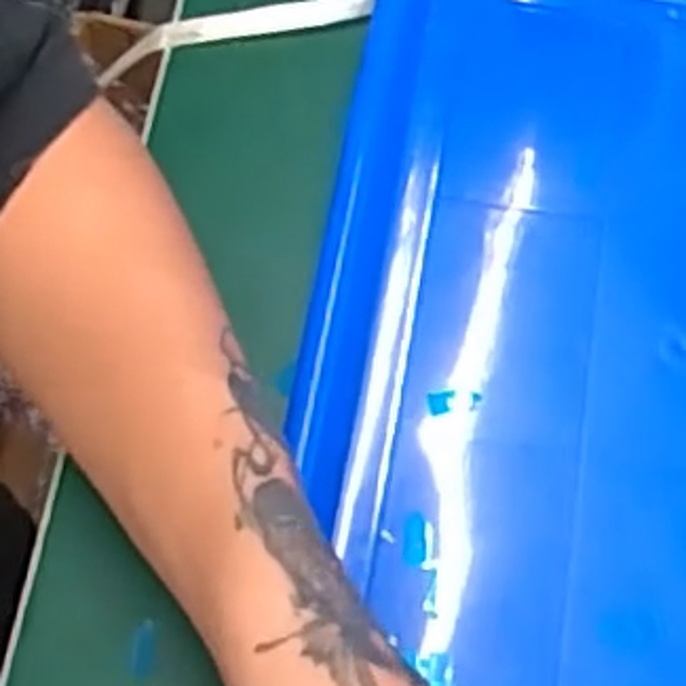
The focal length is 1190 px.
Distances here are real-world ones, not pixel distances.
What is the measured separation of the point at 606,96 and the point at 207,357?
213 millimetres

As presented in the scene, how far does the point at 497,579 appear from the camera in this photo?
1.272 feet

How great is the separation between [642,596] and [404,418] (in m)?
0.093

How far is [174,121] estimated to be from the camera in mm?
470

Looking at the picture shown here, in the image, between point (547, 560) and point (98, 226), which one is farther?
point (547, 560)

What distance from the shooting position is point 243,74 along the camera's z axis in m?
0.465

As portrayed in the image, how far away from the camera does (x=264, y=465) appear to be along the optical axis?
311mm

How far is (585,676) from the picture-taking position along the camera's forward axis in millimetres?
376

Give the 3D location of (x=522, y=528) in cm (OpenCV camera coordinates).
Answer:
(5.8, 6.0, 39.3)

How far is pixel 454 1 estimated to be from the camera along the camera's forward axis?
18.13 inches

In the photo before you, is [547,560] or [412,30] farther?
[412,30]

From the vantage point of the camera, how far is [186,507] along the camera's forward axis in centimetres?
30.9

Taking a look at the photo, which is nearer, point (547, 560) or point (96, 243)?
point (96, 243)

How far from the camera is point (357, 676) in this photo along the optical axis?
278 mm

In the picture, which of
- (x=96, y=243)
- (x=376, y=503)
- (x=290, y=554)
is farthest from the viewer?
(x=376, y=503)

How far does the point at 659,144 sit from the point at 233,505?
243 millimetres

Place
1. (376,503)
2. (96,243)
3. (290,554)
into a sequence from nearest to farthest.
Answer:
(290,554) → (96,243) → (376,503)

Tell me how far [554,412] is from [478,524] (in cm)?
4.6

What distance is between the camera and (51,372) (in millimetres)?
359

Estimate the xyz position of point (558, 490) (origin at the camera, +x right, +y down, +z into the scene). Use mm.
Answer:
(70, 48, 396)

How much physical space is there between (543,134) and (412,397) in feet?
0.409

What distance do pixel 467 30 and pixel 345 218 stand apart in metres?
0.091

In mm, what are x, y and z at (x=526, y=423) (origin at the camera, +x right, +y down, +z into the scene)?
(61, 26, 402)
